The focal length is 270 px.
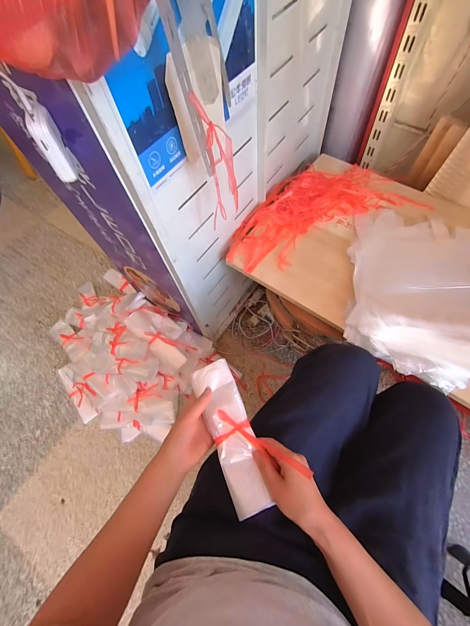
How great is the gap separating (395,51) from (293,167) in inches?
13.18

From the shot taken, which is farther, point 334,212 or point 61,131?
point 334,212

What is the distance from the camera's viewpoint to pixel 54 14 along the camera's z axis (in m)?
0.199

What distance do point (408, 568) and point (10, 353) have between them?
4.403ft

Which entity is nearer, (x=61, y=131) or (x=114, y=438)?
(x=61, y=131)

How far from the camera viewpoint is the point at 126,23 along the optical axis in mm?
258

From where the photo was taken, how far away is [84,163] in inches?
16.46

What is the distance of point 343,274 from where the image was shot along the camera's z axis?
63.5cm

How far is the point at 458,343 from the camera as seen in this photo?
0.481m

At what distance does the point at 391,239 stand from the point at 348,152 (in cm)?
42.1

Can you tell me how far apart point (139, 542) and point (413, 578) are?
0.367m

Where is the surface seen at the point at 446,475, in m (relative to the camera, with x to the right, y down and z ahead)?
(0.328, 0.253, 0.393)

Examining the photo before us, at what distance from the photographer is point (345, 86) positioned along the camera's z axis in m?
0.786

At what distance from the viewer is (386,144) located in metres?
0.895

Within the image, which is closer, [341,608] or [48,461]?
[341,608]

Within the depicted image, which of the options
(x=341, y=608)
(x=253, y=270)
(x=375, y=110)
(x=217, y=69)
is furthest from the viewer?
(x=375, y=110)

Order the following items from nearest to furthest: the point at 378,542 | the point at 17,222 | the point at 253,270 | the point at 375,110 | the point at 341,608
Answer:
the point at 341,608 < the point at 378,542 < the point at 253,270 < the point at 375,110 < the point at 17,222

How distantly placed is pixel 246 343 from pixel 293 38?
0.808 metres

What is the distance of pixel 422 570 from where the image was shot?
0.345 m

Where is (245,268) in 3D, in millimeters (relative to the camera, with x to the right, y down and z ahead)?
(28, -113, 683)

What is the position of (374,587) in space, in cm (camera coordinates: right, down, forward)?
(16.1, 31.8, 29.3)

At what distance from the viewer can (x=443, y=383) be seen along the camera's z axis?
482 mm

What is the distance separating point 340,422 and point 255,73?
641 mm
